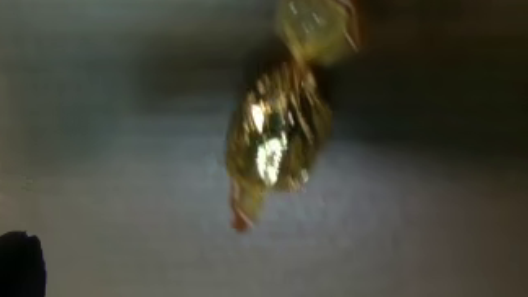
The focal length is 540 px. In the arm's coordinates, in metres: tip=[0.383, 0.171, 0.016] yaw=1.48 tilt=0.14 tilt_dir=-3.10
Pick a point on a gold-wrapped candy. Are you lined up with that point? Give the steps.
Gold-wrapped candy: at (282, 111)
Where the gripper would land: (302, 187)
Gap right in the picture ≈ -0.004 m
Gap up in the picture ≈ 0.018 m
Picture right, in the arm's axes = (cos(yaw), sin(yaw)) = (cos(1.48), sin(1.48)) = (0.091, 0.996)
Picture up, in the arm's axes = (-sin(yaw), cos(yaw)) = (-0.996, 0.091)
Move = gap right · picture right + gap up · picture up = -0.004 · (0.091, 0.996) + 0.018 · (-0.996, 0.091) = (-0.018, -0.002) m
Target = tip + move = (0.383, 0.171) + (-0.018, -0.002) = (0.365, 0.169) m
Length of the move = √((-0.018)² + (-0.002)²) = 0.018 m
Lined up (within 0.02 m)? 0.018 < 0.02, so yes
